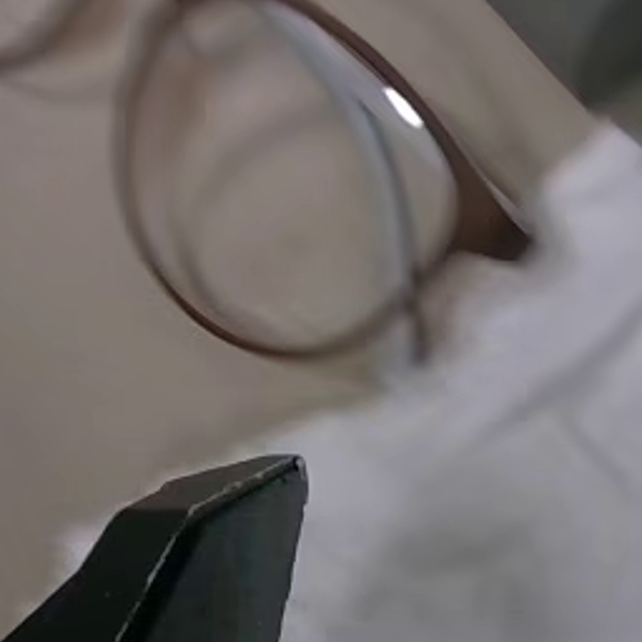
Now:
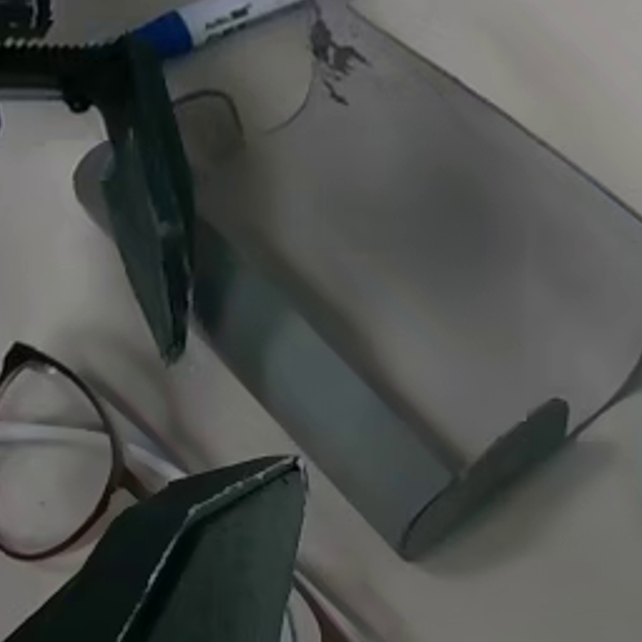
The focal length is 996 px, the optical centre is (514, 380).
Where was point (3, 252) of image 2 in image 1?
out of view
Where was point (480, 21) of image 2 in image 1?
out of view
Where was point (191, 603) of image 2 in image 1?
on the gripper
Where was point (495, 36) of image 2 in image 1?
out of view
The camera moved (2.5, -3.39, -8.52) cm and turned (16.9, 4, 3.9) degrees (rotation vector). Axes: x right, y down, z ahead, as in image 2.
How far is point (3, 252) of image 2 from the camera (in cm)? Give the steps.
In image 1: out of view, so can't triangulate
Estimated depth ≈ 27.6 cm
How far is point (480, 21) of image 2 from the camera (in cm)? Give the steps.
In image 1: out of view, so can't triangulate
Estimated depth ≈ 34.0 cm
